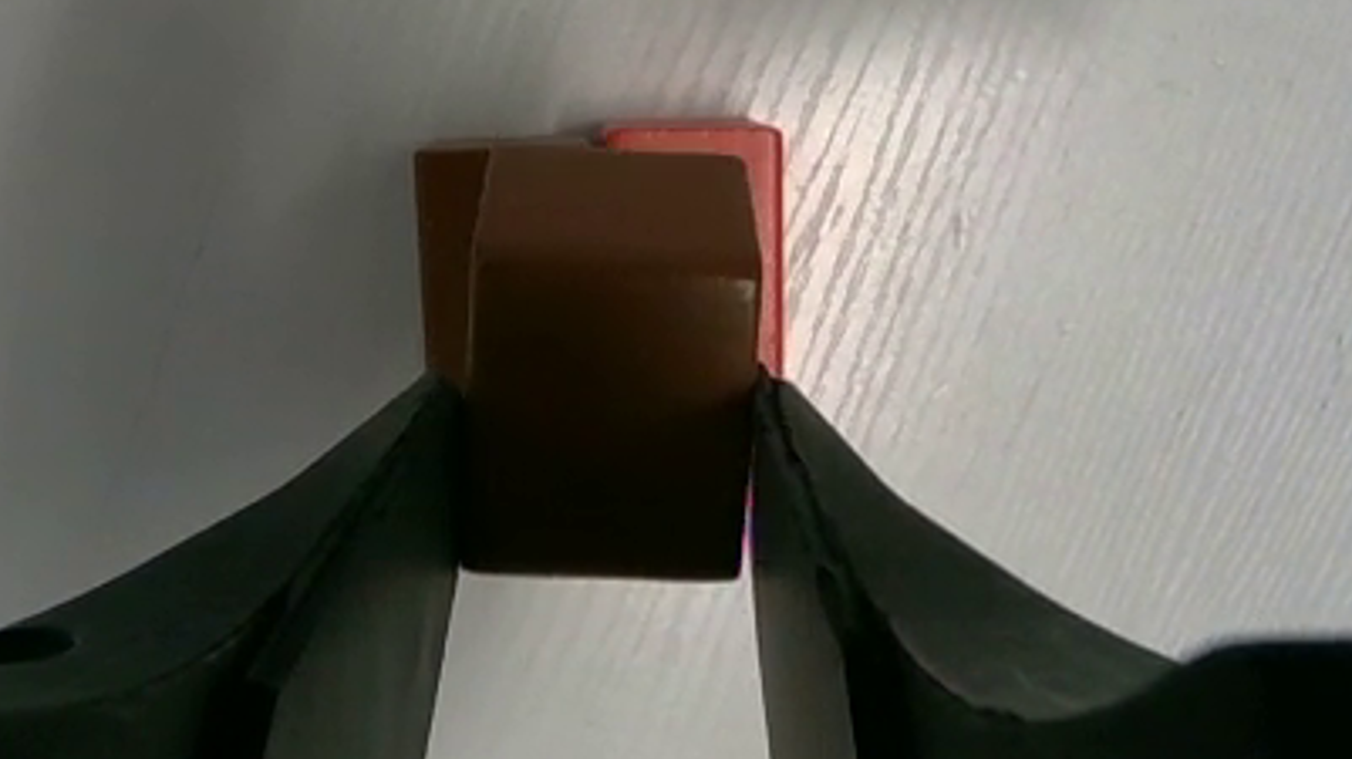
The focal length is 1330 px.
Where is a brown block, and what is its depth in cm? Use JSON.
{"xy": [611, 372], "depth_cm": 13.8}
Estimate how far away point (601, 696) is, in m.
0.262
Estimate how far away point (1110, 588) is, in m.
0.268
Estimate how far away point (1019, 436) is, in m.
0.262
